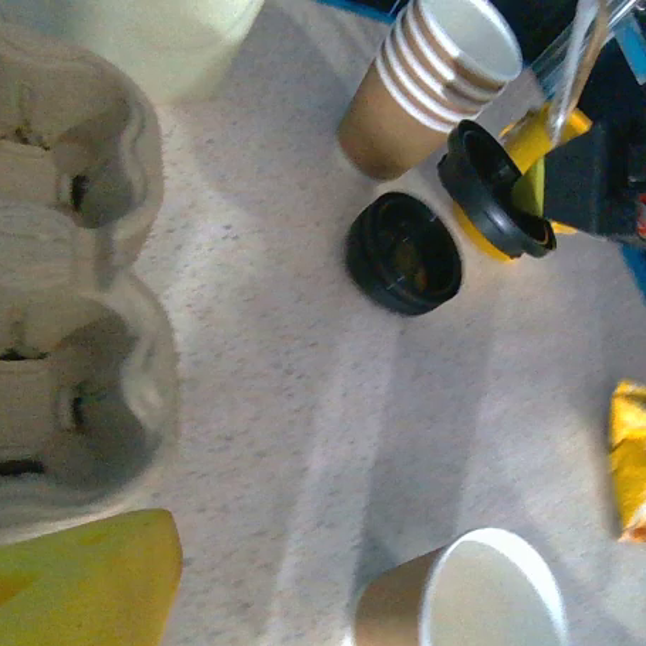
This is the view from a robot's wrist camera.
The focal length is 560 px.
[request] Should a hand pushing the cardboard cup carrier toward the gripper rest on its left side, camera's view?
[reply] Yes
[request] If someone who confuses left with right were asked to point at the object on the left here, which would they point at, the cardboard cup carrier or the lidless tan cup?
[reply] The lidless tan cup
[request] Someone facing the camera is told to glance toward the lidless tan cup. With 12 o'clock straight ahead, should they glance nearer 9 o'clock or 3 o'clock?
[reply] 9 o'clock
